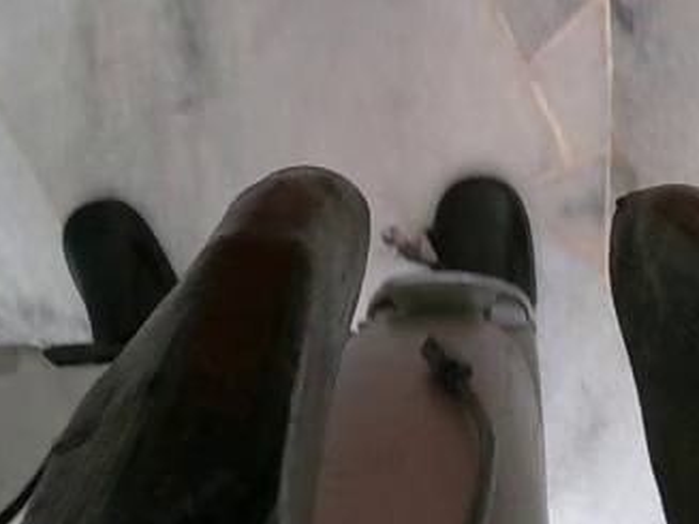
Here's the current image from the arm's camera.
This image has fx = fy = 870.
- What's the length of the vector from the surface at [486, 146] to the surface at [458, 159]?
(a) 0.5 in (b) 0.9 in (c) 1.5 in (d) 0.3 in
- (b) 0.9 in
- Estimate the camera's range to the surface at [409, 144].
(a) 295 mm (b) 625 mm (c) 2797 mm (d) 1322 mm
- (b) 625 mm
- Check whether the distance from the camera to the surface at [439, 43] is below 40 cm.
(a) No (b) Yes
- (a) No
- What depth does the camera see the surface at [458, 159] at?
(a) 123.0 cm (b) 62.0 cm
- (b) 62.0 cm
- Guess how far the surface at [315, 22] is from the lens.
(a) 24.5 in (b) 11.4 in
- (a) 24.5 in
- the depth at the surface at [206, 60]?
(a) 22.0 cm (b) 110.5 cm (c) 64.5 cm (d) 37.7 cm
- (c) 64.5 cm
